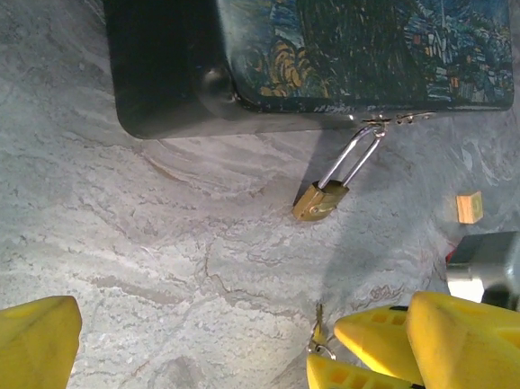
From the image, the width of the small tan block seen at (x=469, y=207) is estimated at 0.028 metres.
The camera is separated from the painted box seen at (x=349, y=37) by 0.125 metres.
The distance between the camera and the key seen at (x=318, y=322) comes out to 0.239 metres.
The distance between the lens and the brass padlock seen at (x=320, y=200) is 0.210 metres.
